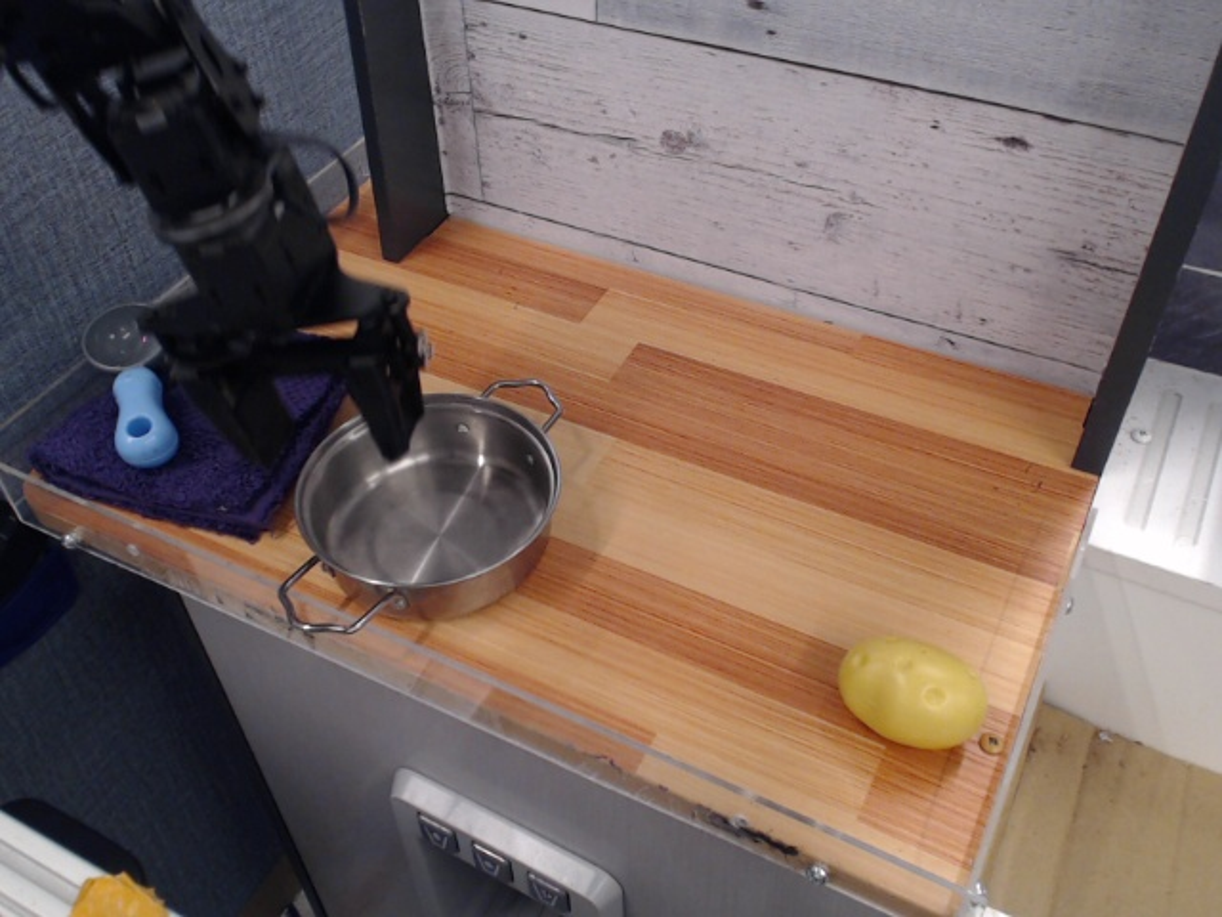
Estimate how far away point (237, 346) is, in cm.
41.8
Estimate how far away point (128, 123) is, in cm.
33.6
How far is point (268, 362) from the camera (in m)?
0.410
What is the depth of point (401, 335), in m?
0.393
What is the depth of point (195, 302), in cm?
41.1
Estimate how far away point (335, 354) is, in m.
0.402
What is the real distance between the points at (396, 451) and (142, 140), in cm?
13.6
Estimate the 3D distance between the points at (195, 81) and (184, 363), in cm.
10.6
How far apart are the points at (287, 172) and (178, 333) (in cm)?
6.9
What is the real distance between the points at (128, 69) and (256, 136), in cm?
4.8
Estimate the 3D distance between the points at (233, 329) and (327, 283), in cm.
3.5
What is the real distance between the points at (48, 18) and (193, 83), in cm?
6.8
